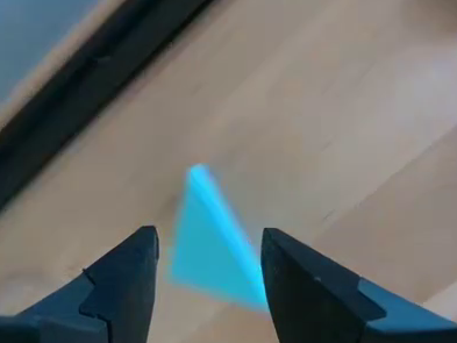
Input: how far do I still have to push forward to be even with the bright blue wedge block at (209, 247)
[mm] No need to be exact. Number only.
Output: 36
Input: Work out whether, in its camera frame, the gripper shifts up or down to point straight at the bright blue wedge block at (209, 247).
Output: down
